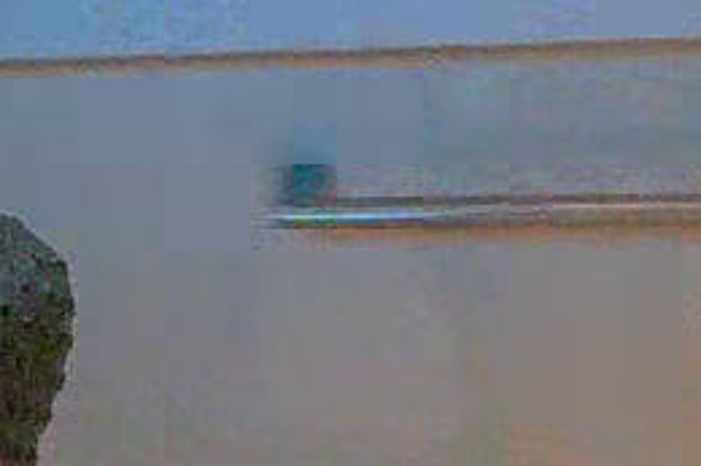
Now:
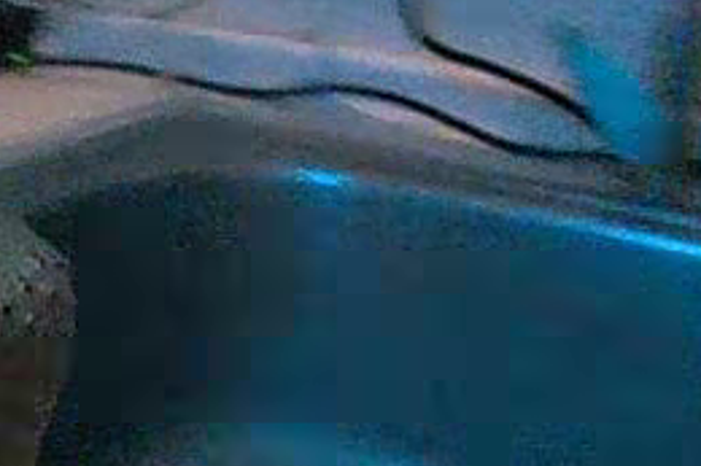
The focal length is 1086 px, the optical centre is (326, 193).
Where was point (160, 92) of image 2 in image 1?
out of view
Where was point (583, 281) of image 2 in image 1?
out of view
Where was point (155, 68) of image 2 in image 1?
out of view
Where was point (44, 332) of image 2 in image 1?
on the gripper
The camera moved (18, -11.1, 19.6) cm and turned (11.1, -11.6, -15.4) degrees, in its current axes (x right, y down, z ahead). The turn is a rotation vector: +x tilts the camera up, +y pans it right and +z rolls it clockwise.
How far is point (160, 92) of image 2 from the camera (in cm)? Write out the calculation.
Match in image 1: out of view, so can't triangulate
Depth ~ 61.9 cm
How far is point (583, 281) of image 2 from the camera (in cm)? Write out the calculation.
Match in image 1: out of view, so can't triangulate
Depth ~ 48.7 cm
